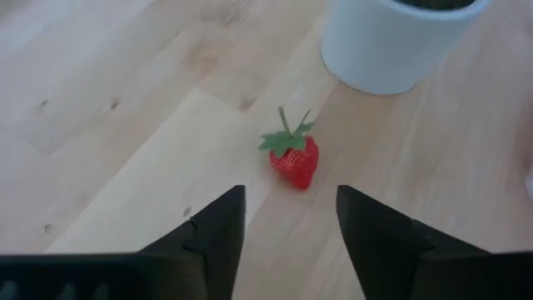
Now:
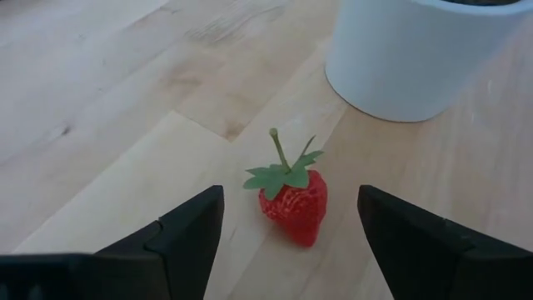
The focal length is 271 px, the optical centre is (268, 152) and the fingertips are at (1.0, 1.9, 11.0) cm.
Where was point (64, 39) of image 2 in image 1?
[93, 21]
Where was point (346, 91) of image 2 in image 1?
[337, 69]
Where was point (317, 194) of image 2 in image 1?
[312, 154]
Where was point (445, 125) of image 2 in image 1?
[414, 98]
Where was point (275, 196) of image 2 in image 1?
[282, 155]
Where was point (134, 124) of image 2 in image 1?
[166, 99]
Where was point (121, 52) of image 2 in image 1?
[145, 34]
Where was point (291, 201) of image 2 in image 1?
[293, 159]
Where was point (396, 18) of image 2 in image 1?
[375, 17]
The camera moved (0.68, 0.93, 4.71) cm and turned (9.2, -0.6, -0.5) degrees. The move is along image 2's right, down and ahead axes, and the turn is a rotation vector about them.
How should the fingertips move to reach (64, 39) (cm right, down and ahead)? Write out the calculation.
Match in image 1: (93, 21)
Lens distortion: small
Corrected for the turn = (93, 21) rotated by (-9.2, 0.6, 0.5) degrees = (108, 70)
Disparity in x = 108 - 64 = 44 px
Pixels from centre = 108 - 268 = -160 px
Depth = (focal length · move right - pixels from centre · move ahead) / disparity = (271 · 0.68 - (-160) · 4.71) / 44 = (184.28 - (-753.6)) / 44 = 937.88 / 44 = 21.3 cm
Right of the camera ≈ -16.3 cm
Down from the camera ≈ -9.0 cm
From the fingertips = (right, down, depth) - fingertips = (-16.3, -9.0, 21.3) - (1.0, 1.9, 11.0) = (-17.3, -10.9, 10.3) cm
Is that point where the fingertips would close? no
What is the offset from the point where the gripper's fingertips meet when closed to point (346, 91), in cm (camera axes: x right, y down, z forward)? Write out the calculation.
Match in image 1: (337, 69)
Lens distortion: small
Corrected for the turn = (337, 69) rotated by (-9.2, 0.6, 0.5) degrees = (338, 115)
Disparity in y = 115 - 91 = 24 px
Pixels from centre = 115 - 152 = -37 px
Depth = (focal length · move down - pixels from centre · move ahead) / disparity = (271 · 0.93 - (-37) · 4.71) / 24 = (252.03 - (-174.27)) / 24 = 426.3 / 24 = 17.8 cm
Right of the camera = (x - centre x) · depth / focal length = (346 - 268) · 17.8 / 271 = 5.1 cm
Down from the camera = (y - centre y) · depth / focal length = (91 - 152) · 17.8 / 271 = -4.0 cm
From the fingertips = (right, down, depth) - fingertips = (5.1, -4.0, 17.8) - (1.0, 1.9, 11.0) = (4.1, -5.9, 6.8) cm
Is that point where the fingertips would close? no
